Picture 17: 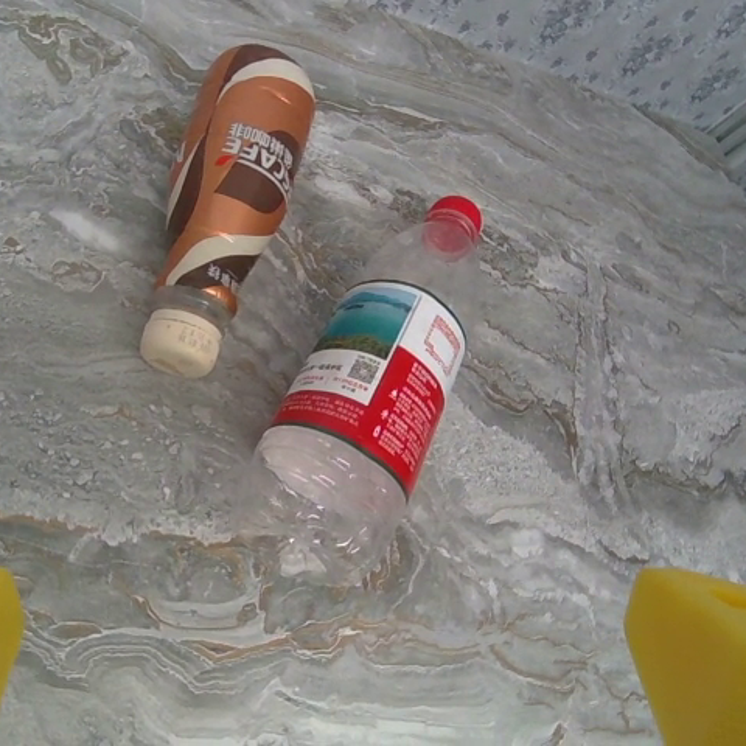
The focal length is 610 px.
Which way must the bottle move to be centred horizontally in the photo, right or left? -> right
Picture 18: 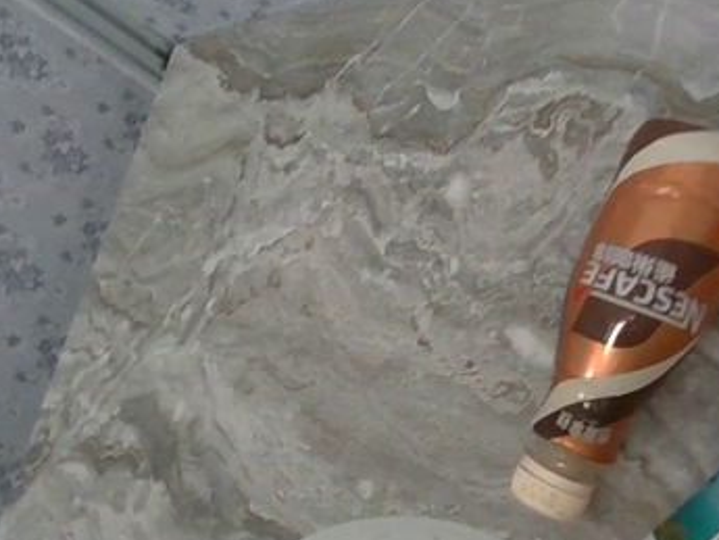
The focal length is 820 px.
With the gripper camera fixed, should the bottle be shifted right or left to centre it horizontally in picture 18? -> left
